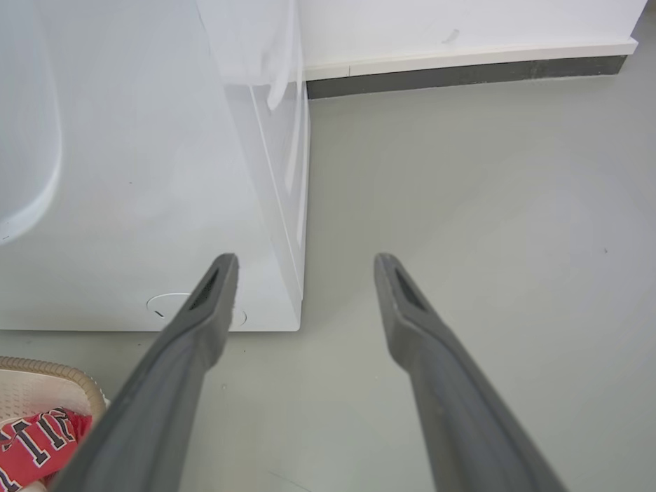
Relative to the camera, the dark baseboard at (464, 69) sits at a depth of 76 cm.
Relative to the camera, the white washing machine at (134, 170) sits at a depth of 22 cm.
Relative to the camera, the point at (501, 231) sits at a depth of 56 cm.
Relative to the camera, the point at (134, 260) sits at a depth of 31 cm.
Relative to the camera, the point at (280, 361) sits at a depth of 45 cm.
